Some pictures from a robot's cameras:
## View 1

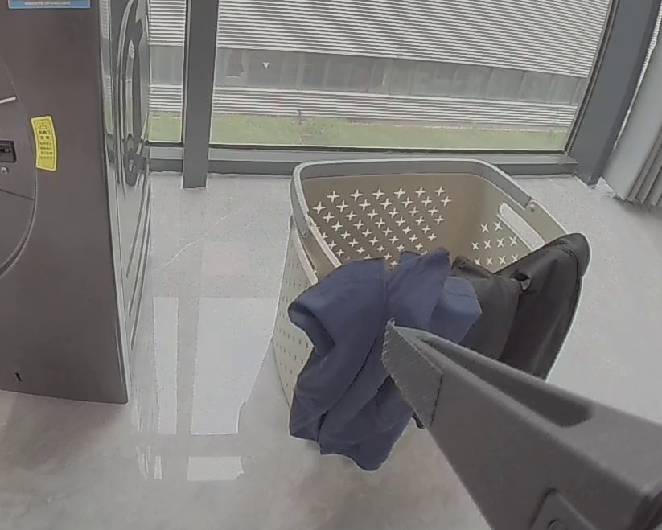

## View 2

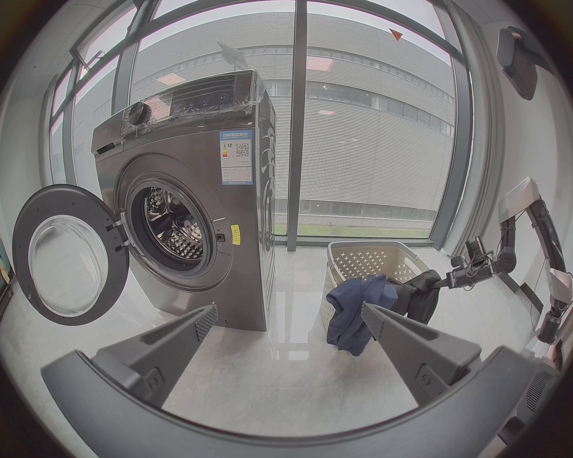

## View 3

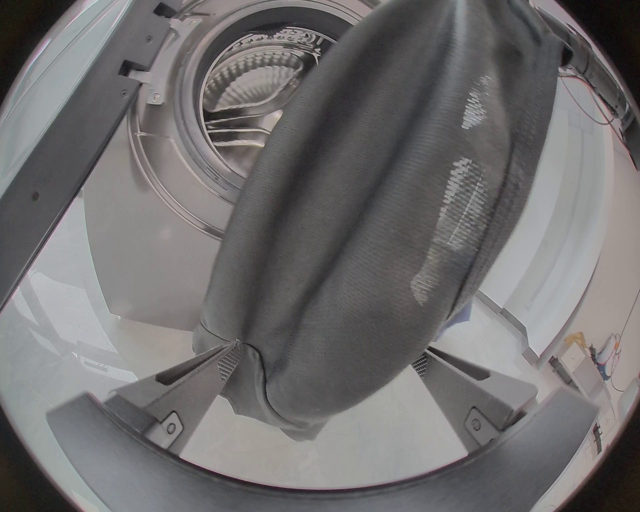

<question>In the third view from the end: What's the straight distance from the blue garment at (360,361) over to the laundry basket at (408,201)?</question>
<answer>Taking depth into account, the blue garment at (360,361) and the laundry basket at (408,201) are 35.3 cm apart.</answer>
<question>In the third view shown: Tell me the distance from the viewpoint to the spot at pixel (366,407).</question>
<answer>The range from the camera to the spot at pixel (366,407) is 30.1 cm.</answer>
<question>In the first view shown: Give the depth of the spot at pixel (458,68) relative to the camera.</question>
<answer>The range from the camera to the spot at pixel (458,68) is 127.8 cm.</answer>
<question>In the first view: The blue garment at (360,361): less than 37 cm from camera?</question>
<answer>No</answer>
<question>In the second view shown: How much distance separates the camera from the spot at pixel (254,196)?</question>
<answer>The distance between the lens and the spot at pixel (254,196) is 32.6 cm.</answer>
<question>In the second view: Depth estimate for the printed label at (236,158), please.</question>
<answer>The printed label at (236,158) is at a depth of 28.9 cm.</answer>
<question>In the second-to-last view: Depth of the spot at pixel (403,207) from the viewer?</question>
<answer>Relative to the camera, the spot at pixel (403,207) sits at a depth of 116.2 cm.</answer>
